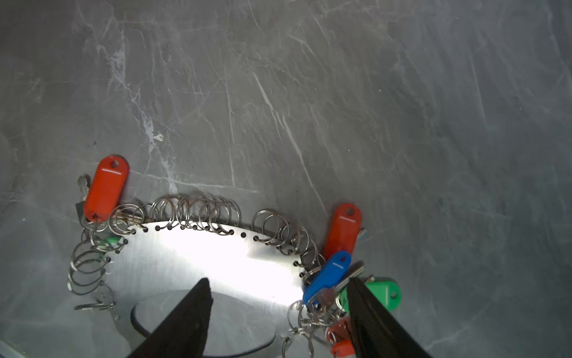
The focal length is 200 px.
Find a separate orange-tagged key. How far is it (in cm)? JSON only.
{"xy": [108, 183], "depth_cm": 15.7}
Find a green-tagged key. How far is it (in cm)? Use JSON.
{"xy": [386, 290], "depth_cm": 15.7}
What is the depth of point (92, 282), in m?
0.162
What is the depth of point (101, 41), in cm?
16.5
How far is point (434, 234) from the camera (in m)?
0.161
